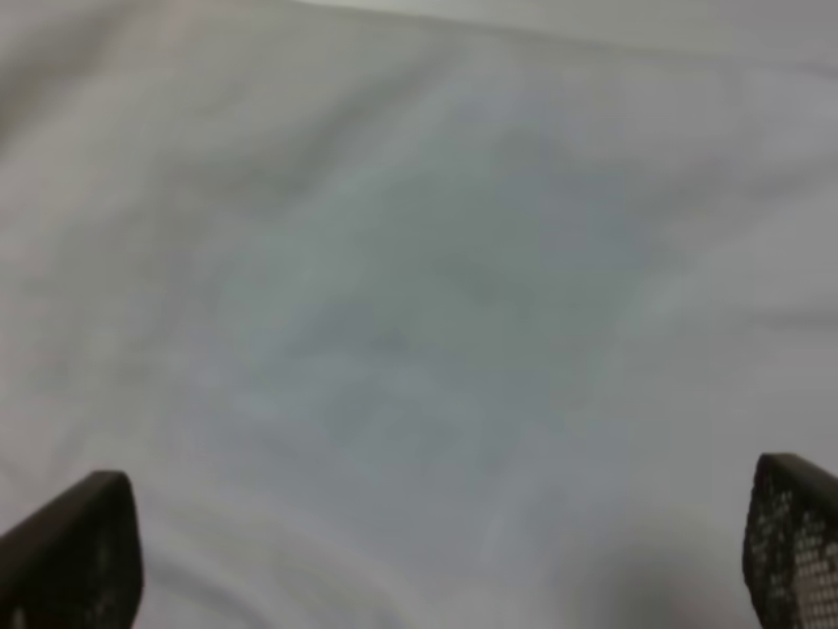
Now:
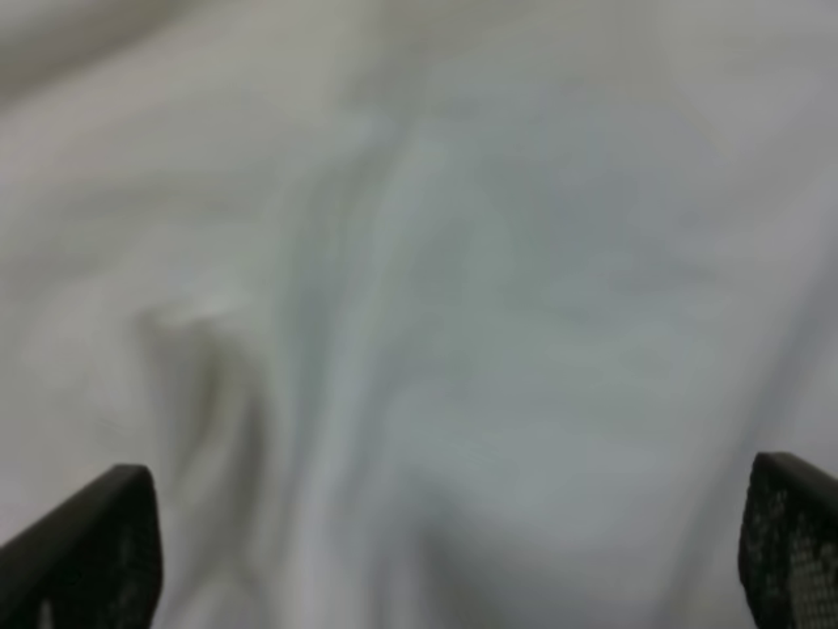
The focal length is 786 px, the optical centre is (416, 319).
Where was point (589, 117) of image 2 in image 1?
[774, 301]
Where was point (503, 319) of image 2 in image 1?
[688, 492]
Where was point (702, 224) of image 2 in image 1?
out of view
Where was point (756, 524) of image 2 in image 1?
on the gripper
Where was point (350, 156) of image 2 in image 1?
[540, 336]
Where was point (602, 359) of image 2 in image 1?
hidden
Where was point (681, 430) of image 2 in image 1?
out of view
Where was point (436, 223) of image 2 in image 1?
[620, 397]
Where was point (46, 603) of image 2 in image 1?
on the gripper
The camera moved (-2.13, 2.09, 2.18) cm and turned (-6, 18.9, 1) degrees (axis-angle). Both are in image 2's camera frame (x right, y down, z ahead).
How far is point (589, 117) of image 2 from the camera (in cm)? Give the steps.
Same point in image 1: (774, 301)
Lens distortion: small
Corrected for the turn = (774, 301) rotated by (6, -18.9, -1) degrees = (493, 219)
Shift in y = 219 - 117 = 102 px
Pixels from centre = 219 - 319 = -100 px
Depth = (focal length × move down - pixels from centre × move ahead) / shift = (786 × 2.09 - (-100) × 2.18) / 102 = (1642.74 - (-218)) / 102 = 1860.74 / 102 = 18.2 cm
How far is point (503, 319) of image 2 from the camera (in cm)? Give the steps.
Same point in image 1: (688, 492)
Lens distortion: small
Corrected for the turn = (688, 492) rotated by (6, -18.9, -1) degrees = (418, 397)
Shift in x = 418 - 503 = -85 px
Pixels from centre = 418 - 416 = 2 px
Depth = (focal length × move right - pixels from centre × move ahead) / shift = (786 × (-2.13) - 2 × 2.18) / (-85) = (-1674.18 - 4.36) / (-85) = -1678.54 / (-85) = 19.7 cm
